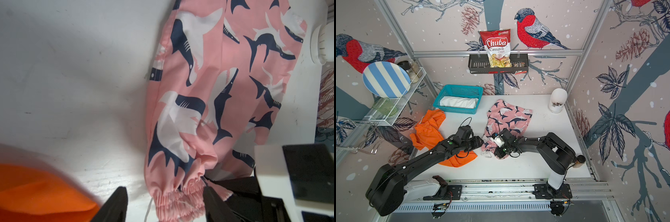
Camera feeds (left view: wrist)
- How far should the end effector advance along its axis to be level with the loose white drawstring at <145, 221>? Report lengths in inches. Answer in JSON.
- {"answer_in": 1.3}
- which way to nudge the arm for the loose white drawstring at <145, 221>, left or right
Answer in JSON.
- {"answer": "left"}
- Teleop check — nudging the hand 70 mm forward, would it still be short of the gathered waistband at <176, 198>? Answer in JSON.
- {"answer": false}
